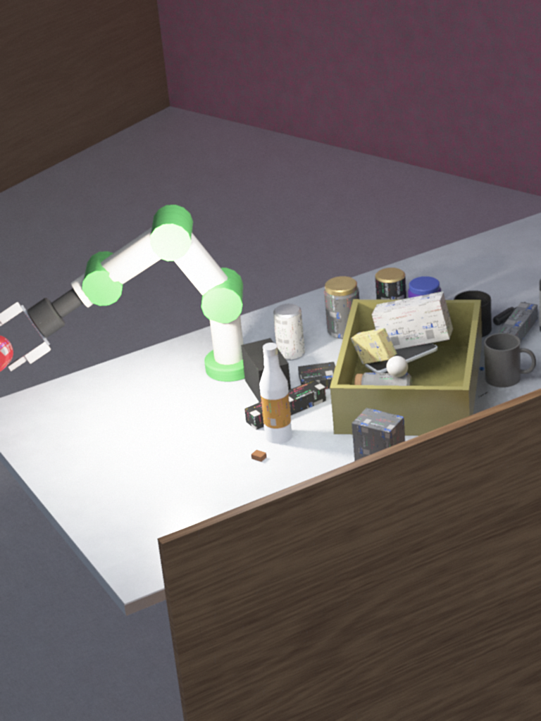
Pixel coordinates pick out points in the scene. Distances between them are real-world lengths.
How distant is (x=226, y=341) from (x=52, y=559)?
1348mm

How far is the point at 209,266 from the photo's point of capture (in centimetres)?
393.2

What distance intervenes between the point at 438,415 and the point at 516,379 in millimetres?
276

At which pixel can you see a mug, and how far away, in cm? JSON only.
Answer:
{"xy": [504, 360], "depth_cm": 388.5}

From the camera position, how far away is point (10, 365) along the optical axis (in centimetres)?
407.3

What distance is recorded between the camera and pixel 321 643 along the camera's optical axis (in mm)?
3274

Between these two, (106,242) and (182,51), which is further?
(182,51)

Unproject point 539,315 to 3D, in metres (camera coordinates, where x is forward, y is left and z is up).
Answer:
(4.105, -0.639, 0.106)

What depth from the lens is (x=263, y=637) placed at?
3192 mm

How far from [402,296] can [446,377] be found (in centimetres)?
31.6

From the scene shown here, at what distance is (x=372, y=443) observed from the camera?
355.7 cm

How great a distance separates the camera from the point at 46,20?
24.051ft

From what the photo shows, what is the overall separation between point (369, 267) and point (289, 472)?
2884mm

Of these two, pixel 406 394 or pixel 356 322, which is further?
pixel 356 322

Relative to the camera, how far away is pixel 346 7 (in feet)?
23.365

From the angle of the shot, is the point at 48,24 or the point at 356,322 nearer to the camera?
the point at 356,322

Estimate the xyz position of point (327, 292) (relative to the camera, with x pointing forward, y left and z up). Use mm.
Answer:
(4129, -137, 162)

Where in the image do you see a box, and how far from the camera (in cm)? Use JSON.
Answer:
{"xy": [414, 320], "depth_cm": 395.1}

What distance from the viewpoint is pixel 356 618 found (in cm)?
329.2
